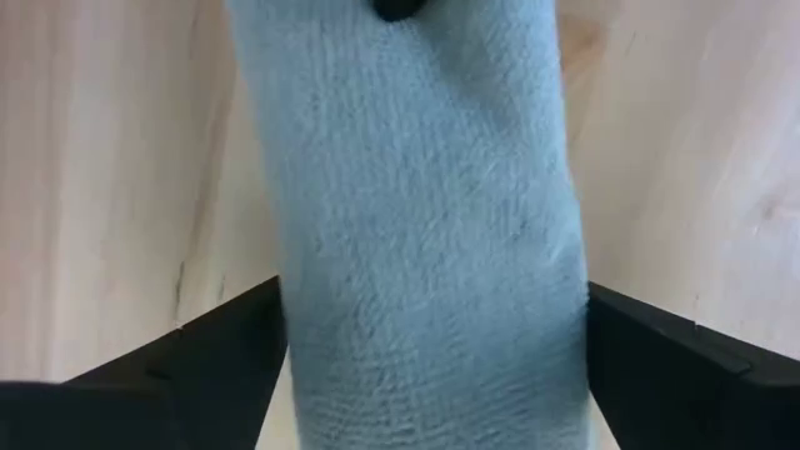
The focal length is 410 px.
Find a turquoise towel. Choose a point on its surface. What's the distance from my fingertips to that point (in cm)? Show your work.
Where the fingertips would meet: pixel (439, 295), depth: about 10.9 cm
Turquoise towel: pixel (409, 108), depth: about 8.3 cm
Ahead = object depth - fingertip depth = 8.3 - 10.9 = -2.6 cm
Right of the fingertips: about -0.9 cm
Down from the fingertips: about -4.3 cm
Straight-line distance = sqrt(ahead^2 + right^2 + down^2) = sqrt((-2.6)^2 + (-0.9)^2 + (-4.3)^2) = 5.1 cm
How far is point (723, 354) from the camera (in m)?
0.07
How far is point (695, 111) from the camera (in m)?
0.10
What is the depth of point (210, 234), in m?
0.11
